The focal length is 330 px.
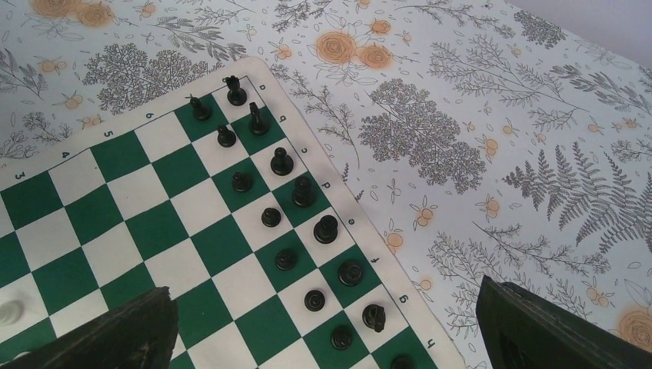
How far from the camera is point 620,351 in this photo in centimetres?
5.7

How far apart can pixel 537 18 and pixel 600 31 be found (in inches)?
2.51

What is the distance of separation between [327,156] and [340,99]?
0.060 meters

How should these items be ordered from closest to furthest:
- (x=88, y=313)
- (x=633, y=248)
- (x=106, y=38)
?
(x=88, y=313) < (x=633, y=248) < (x=106, y=38)

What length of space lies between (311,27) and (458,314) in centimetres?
30.0

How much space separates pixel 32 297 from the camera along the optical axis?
24.2 cm

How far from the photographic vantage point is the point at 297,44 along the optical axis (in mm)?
328

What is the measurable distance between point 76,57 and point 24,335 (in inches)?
9.47

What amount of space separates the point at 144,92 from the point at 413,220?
268 mm

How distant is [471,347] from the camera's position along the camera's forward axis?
25.3cm

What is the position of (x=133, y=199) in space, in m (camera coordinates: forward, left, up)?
(0.268, 0.159, -0.010)

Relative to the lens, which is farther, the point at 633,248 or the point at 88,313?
the point at 633,248

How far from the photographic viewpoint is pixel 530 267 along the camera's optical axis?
275 millimetres

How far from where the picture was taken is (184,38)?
1.055 ft

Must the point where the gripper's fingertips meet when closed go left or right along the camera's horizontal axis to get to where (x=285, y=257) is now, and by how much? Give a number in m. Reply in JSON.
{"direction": "left", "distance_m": 0.034}

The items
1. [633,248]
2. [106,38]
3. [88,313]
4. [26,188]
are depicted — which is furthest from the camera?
[106,38]

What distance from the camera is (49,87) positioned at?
296 mm

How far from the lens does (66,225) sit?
259mm

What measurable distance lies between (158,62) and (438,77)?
0.894 ft

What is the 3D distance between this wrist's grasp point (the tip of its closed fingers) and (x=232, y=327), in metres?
0.180

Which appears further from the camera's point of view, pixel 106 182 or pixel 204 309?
pixel 106 182

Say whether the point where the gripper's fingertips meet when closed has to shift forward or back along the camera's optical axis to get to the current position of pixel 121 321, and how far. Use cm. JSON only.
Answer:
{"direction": "back", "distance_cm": 2.2}

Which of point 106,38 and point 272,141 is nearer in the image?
point 272,141

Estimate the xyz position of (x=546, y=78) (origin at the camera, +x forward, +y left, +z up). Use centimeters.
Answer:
(33.6, -22.5, 11.2)

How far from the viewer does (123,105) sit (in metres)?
0.295

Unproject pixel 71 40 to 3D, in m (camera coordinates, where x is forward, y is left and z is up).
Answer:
(0.313, 0.245, 0.141)

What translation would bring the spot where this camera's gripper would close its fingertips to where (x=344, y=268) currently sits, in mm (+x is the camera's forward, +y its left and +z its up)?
(158, -11, -28)
